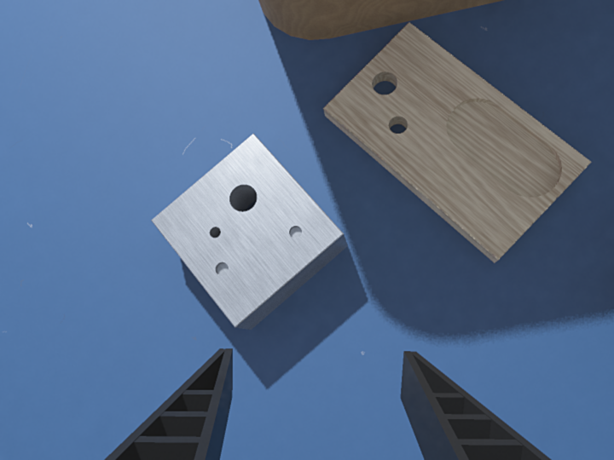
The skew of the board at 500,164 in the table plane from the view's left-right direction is 45°.
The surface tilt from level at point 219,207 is 0°.
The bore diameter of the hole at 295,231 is 0.7 cm.
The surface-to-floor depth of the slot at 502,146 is 0.5 cm.
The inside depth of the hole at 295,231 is 0.3 cm.
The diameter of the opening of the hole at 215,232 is 0.7 cm.
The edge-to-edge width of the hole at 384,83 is 1.6 cm.
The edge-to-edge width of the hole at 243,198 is 1.7 cm.
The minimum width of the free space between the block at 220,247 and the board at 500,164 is 4.6 cm.
